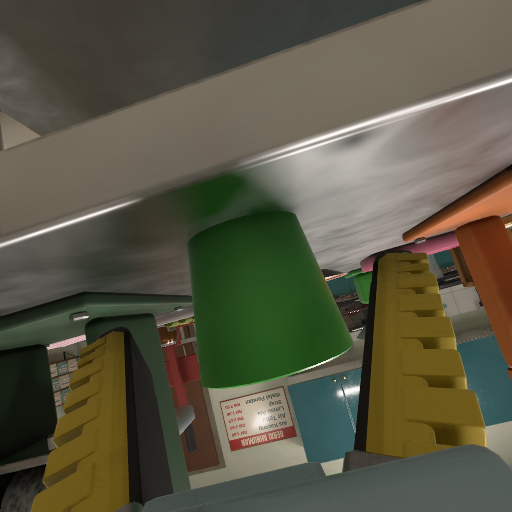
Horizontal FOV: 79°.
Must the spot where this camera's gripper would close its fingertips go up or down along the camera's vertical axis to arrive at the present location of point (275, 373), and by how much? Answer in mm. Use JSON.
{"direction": "down", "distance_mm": 19}

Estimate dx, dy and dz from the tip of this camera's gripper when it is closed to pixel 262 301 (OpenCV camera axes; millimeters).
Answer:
(3, -8, -7)

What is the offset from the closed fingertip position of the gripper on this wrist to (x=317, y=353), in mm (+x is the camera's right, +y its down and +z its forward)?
(25, 13, -10)

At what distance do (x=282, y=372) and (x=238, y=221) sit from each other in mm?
67

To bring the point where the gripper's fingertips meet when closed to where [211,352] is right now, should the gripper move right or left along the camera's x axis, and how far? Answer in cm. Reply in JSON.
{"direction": "left", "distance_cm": 1.9}

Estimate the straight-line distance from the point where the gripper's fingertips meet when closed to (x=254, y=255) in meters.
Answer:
0.028

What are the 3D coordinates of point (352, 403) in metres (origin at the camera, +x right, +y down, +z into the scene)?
(0.766, 1.171, 2.468)

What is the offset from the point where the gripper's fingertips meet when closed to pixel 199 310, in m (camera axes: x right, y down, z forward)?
(-0.026, -0.002, 0.009)

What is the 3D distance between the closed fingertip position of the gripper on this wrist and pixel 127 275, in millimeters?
103

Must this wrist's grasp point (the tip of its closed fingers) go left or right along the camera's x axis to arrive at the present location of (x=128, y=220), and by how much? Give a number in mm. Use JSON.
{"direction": "left", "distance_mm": 46}

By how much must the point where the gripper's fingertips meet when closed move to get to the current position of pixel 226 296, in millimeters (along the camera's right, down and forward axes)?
(-13, -10, -2)

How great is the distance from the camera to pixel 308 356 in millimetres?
126

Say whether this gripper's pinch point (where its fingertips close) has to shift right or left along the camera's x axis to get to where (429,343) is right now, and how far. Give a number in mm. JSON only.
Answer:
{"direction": "right", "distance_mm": 43}

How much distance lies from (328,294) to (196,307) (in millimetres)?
64

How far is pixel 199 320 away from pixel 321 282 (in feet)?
0.199

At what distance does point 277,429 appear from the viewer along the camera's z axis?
2790 millimetres

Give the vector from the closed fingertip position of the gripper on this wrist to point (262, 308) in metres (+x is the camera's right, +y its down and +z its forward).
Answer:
(0.003, -0.005, -0.007)

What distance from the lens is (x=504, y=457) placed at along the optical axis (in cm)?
253.1

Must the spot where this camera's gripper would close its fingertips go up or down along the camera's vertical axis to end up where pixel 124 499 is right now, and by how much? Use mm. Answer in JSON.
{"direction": "down", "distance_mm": 22}

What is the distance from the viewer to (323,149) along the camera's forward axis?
0.324ft
